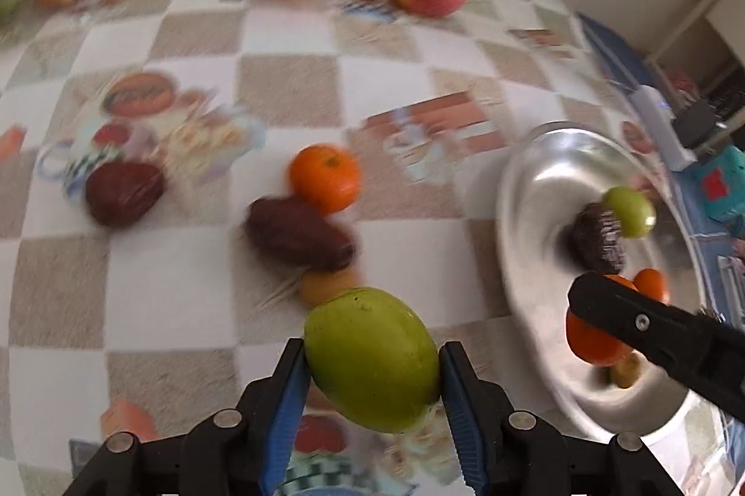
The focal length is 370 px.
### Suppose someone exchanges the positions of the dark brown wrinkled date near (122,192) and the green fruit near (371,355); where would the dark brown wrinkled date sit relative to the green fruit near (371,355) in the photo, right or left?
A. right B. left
A

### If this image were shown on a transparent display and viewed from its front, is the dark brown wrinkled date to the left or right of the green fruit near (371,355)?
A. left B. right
A

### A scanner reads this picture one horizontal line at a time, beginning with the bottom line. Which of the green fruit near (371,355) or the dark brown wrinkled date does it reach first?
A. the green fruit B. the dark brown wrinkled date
A

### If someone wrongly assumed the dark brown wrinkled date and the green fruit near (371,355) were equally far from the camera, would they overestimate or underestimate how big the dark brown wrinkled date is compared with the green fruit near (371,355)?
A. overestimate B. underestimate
B

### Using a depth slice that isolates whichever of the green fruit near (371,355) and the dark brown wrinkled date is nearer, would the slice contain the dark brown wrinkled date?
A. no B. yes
A

